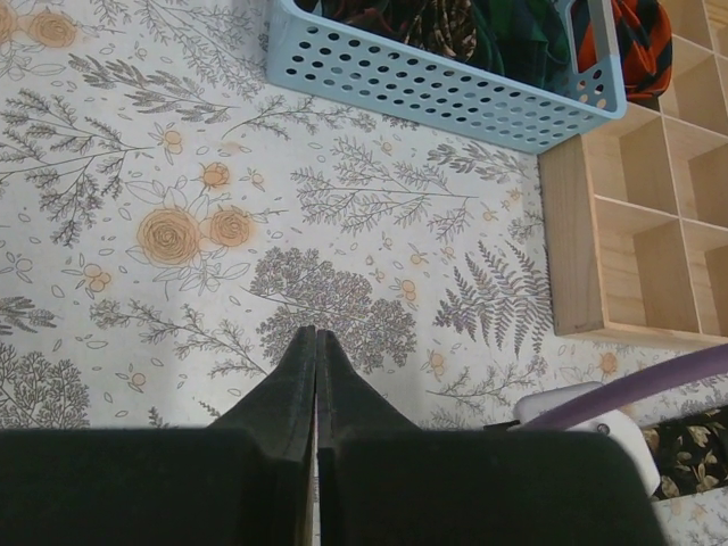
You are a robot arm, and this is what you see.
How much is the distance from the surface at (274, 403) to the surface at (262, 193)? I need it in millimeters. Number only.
277
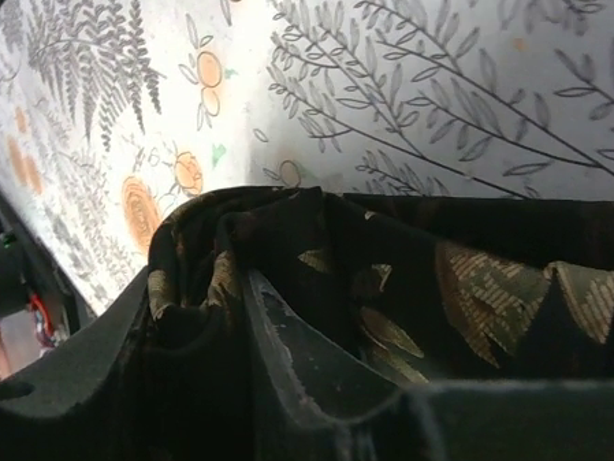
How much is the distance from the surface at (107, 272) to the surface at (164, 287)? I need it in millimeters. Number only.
205
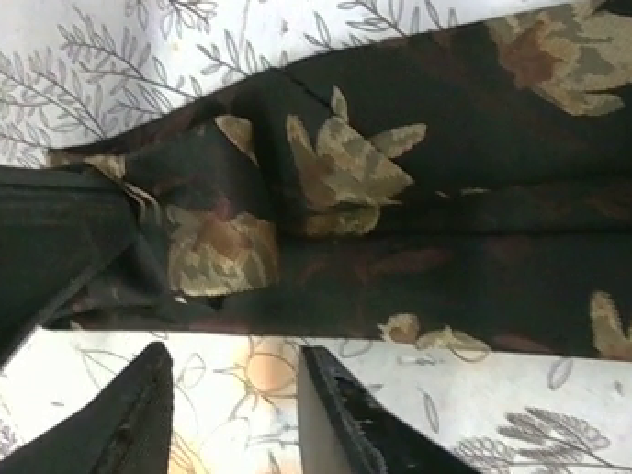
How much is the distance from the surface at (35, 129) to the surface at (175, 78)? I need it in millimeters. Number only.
48
